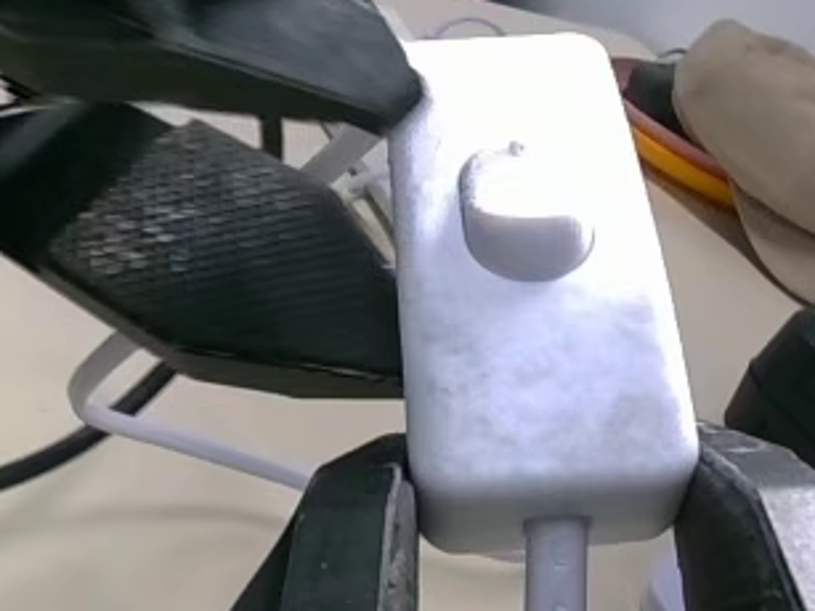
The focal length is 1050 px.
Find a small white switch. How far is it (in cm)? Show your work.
Position in the image: (529, 235)
Endpoints: (488, 149), (549, 279)
Size in the image = √((549 − 488)² + (279 − 149)²) = 144 px
Real size ≈ 1.4 cm
Depth = focal length × real size ÷ size in the image = 1050 × 1.4 ÷ 144 = 10.2 cm
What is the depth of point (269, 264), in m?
0.14
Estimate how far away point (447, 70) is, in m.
0.11
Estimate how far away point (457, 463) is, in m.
0.09
